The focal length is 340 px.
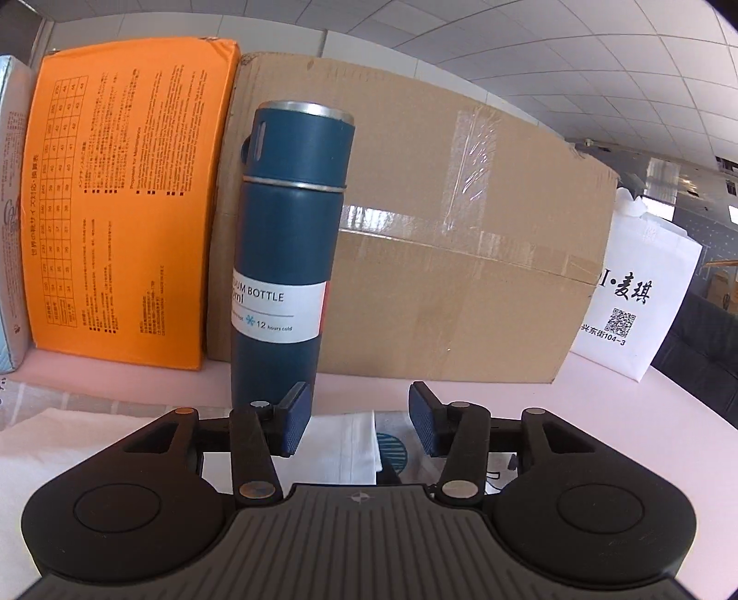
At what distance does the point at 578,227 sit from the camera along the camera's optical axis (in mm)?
284

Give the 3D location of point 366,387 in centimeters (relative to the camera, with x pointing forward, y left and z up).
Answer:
(29.0, -0.8, -6.9)

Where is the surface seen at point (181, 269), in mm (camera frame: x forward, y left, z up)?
(232, 129, 28)

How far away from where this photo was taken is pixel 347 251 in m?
0.256

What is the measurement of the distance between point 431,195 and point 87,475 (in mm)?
262

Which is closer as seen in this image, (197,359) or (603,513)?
(603,513)

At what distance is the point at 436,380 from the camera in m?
0.322

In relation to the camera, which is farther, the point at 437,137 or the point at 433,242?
the point at 433,242

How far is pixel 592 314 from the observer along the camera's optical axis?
42.1 centimetres

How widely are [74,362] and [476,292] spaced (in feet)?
1.192

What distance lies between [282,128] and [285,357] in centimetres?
12.9

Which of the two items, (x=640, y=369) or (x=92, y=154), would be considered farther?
(x=640, y=369)

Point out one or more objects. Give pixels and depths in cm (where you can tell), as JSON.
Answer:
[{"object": "white paper bag", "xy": [636, 295], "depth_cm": 37.5}, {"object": "brown carton", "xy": [461, 258], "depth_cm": 27.7}, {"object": "orange box", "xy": [124, 198], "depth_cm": 20.1}, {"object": "dark blue vacuum bottle", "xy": [290, 249], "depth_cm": 17.6}, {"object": "white garment", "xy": [322, 447]}]

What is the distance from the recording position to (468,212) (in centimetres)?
26.3

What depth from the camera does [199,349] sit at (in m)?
0.259

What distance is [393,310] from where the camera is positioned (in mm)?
284

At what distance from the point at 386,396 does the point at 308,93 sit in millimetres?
243

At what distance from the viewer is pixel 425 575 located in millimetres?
36
